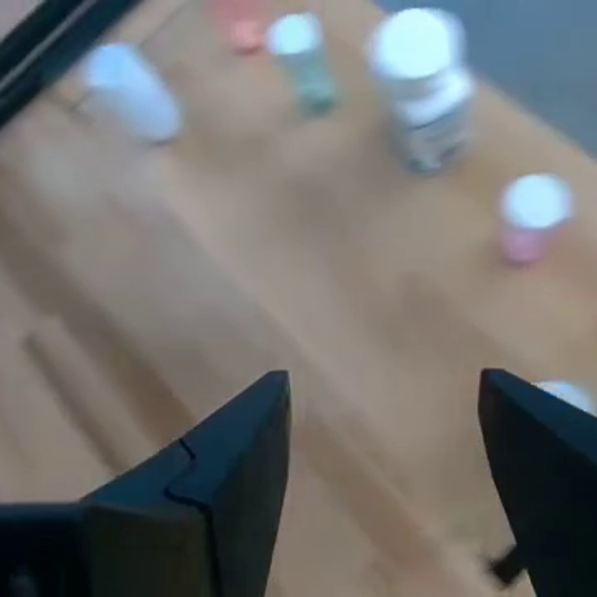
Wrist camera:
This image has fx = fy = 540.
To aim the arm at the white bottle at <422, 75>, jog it 25 millimetres right and 65 millimetres up.
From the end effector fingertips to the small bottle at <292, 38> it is 246 millimetres.
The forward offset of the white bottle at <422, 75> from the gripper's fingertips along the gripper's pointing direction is 172 millimetres.
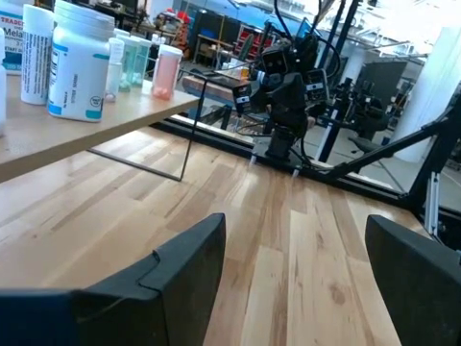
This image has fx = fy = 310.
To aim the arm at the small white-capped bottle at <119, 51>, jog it 169 millimetres left and 67 millimetres up.
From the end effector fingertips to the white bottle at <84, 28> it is 228 millimetres.
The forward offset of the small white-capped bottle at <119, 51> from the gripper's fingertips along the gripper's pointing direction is 244 millimetres.
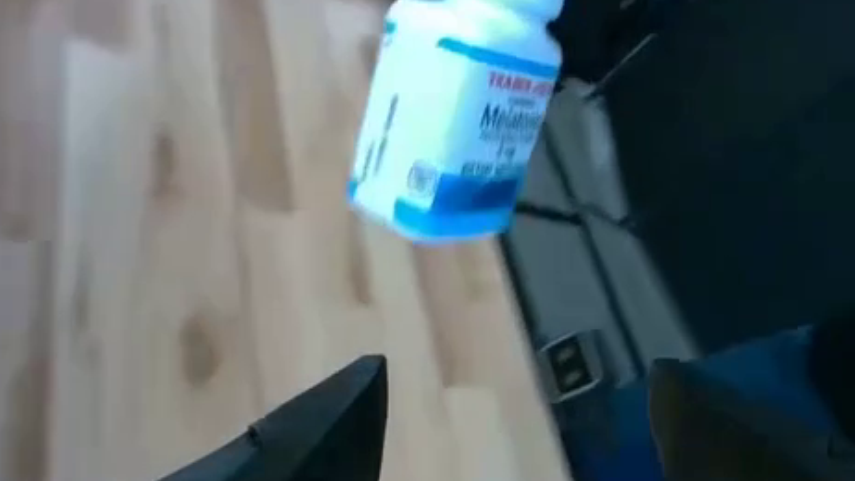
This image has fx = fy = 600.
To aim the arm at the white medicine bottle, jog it 12 millimetres left and 57 millimetres up.
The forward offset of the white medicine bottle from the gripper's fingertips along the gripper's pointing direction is 75 millimetres.
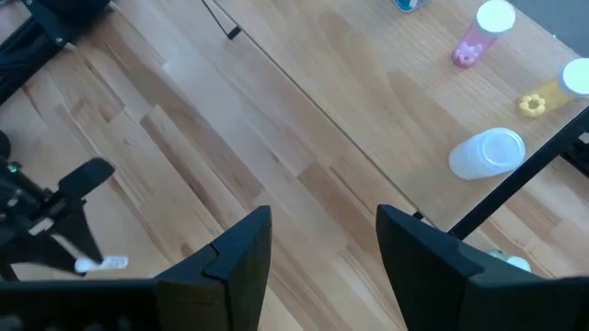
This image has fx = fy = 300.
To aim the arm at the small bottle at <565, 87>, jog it 174 millimetres right and 34 millimetres up.
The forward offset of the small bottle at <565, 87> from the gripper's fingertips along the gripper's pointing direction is 117 millimetres.
